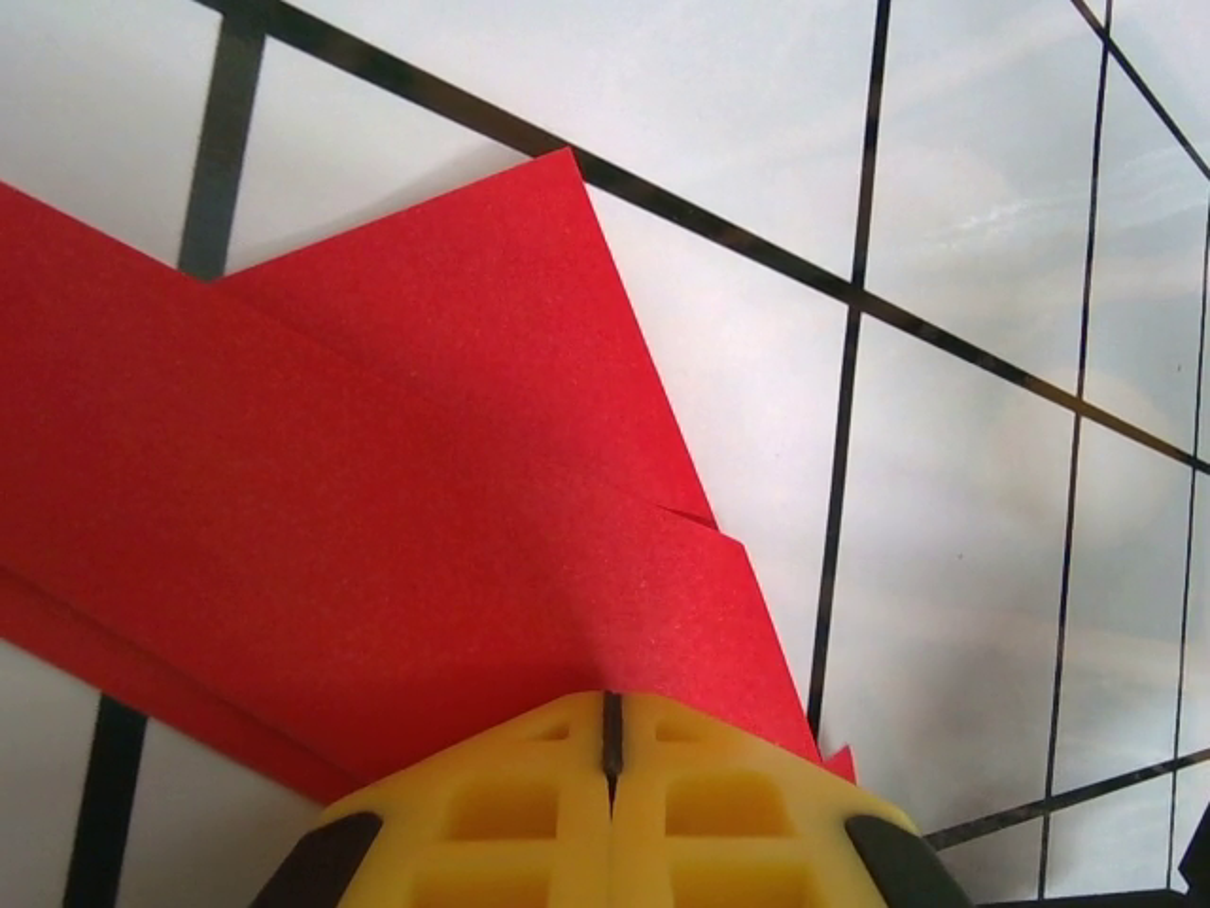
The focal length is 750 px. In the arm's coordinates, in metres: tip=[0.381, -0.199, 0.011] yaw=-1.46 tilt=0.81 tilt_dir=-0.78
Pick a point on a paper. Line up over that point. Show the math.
Paper: pixel (379, 511)
Spot straight below the gripper: (596, 723)
Error right in the picture: about -0.029 m
Error up in the picture: about 0.028 m
Picture right, in the arm's axes = (cos(yaw), sin(yaw)) = (cos(-1.46), sin(-1.46)) = (0.111, -0.994)
Picture up, in the arm's axes = (-sin(yaw), cos(yaw)) = (0.994, 0.111)
Move = error right * picture right + error up * picture up = -0.029 * (0.111, -0.994) + 0.028 * (0.994, 0.111) = (0.025, 0.032) m
Target = tip + move = (0.381, -0.199) + (0.025, 0.032) = (0.406, -0.167) m
Distance to move = sqrt(0.025^2 + 0.032^2) = 0.041 m
Already lined up (within 0.02 m)? 0.041 >= 0.02, so no
